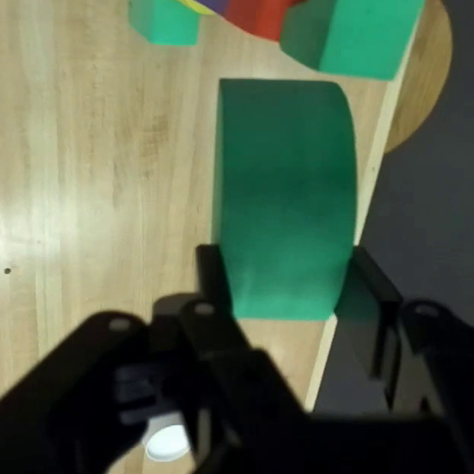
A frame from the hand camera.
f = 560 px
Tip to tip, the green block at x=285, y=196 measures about 7.7 centimeters.
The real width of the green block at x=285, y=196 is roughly 4.1 centimeters.
